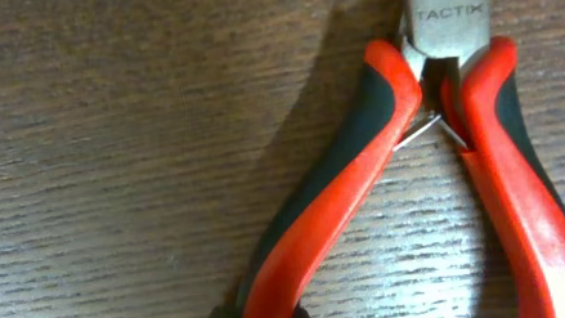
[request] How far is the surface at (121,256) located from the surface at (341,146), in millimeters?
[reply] 55 millimeters or so.
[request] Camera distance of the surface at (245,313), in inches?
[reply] The camera is 3.3 inches from the surface at (245,313).
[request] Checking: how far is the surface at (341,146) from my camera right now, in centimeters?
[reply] 8.1 centimeters.
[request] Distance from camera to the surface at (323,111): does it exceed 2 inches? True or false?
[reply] True
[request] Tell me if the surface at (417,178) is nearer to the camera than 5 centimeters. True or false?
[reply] False
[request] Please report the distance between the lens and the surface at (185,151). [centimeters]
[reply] 8.6 centimeters, roughly.
